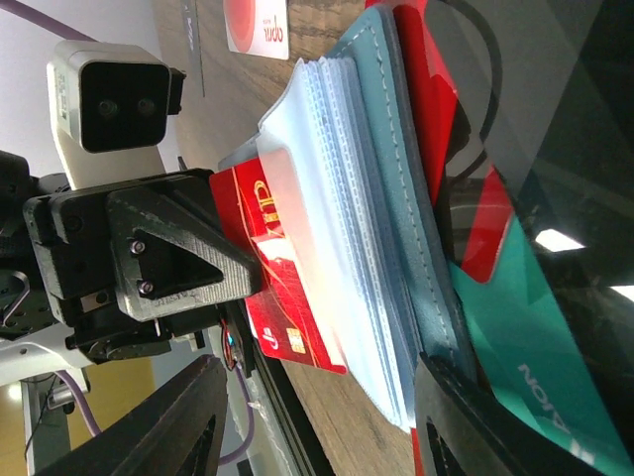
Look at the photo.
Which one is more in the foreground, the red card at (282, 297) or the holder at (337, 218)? the holder
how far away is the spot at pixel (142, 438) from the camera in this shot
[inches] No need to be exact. 2 inches
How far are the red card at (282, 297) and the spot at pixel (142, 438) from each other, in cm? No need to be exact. 10 centimeters
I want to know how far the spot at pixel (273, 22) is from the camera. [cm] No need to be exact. 14 centimeters
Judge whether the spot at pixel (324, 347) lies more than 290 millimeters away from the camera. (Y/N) N
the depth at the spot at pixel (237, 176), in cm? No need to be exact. 15 centimeters
